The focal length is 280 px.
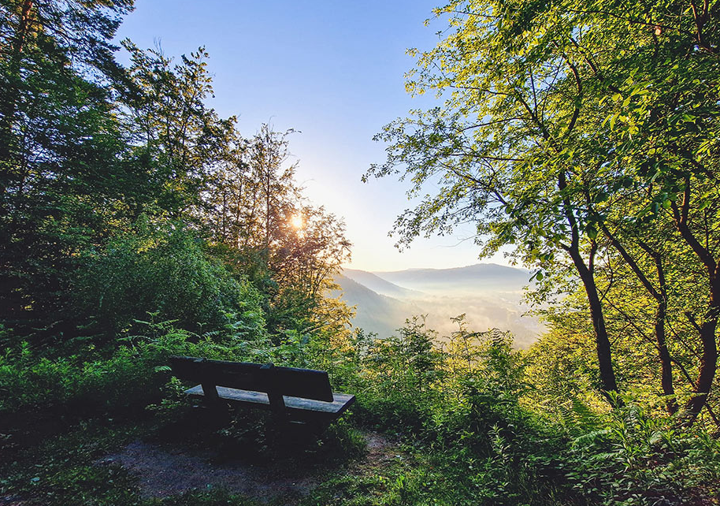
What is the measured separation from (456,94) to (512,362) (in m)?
8.07

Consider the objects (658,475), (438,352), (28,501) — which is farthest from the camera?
(438,352)

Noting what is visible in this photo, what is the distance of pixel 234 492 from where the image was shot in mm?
3234

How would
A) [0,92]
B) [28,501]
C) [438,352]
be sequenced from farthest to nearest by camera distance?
[0,92]
[438,352]
[28,501]

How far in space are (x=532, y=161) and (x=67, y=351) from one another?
11327 millimetres

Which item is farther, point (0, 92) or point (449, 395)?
point (0, 92)

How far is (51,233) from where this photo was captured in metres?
8.19

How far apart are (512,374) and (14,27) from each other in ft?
63.0

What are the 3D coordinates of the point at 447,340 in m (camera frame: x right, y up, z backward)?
(2.05, -2.05, -6.78)

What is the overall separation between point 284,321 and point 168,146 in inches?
455

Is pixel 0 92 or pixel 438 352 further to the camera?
pixel 0 92

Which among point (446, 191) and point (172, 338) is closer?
point (172, 338)

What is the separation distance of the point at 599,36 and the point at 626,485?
7704 mm

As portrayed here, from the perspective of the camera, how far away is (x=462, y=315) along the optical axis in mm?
6991

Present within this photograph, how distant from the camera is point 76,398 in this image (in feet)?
15.9

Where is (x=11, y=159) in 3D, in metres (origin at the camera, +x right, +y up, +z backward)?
(-11.19, 3.00, -8.77)

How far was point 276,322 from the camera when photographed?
12.0 m

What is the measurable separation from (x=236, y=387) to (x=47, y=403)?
12.3 feet

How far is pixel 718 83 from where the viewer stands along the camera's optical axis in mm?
3617

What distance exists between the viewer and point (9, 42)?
9.99m

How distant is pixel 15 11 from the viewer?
10035 millimetres

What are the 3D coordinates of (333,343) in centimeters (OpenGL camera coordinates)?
(-106, -354, -1119)

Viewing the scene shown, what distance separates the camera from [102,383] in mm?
4951
